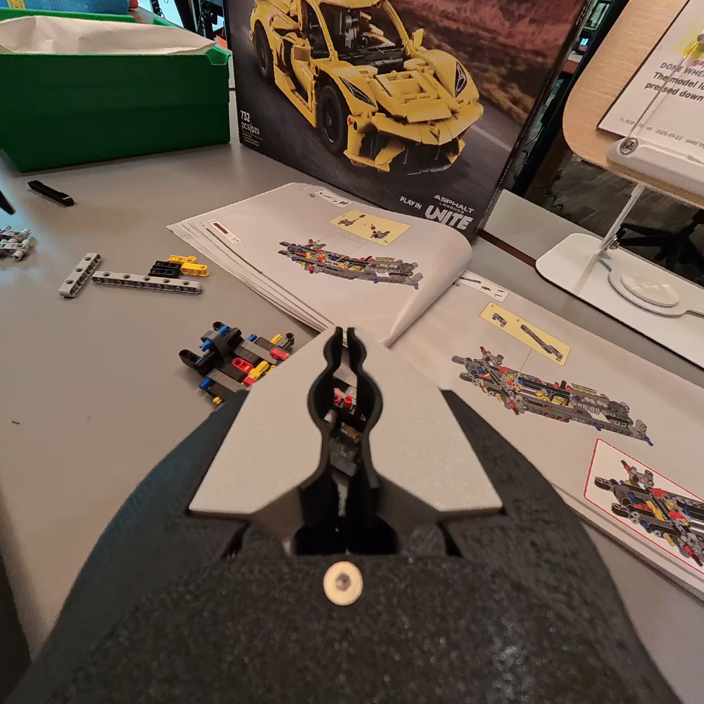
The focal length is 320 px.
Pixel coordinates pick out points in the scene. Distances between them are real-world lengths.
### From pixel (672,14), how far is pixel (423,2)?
It comes to 7.7 inches.

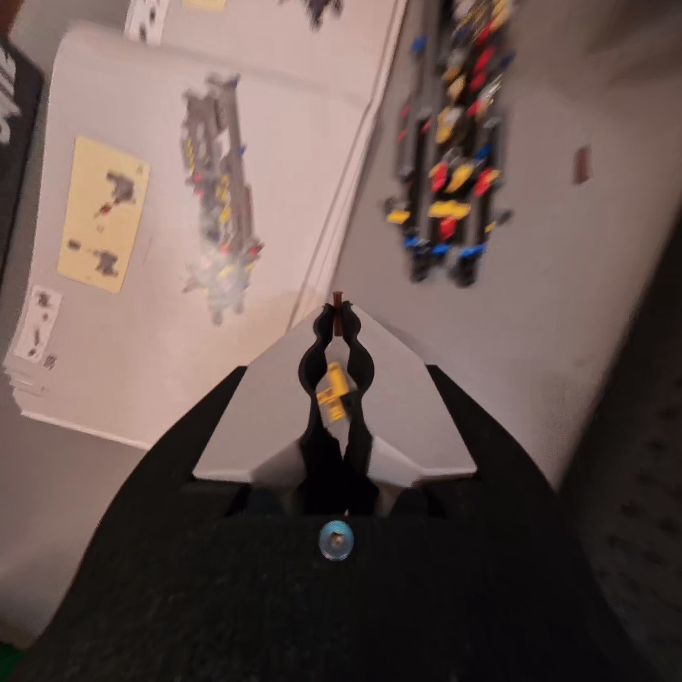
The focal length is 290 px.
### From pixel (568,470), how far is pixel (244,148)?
It comes to 12.3 inches.

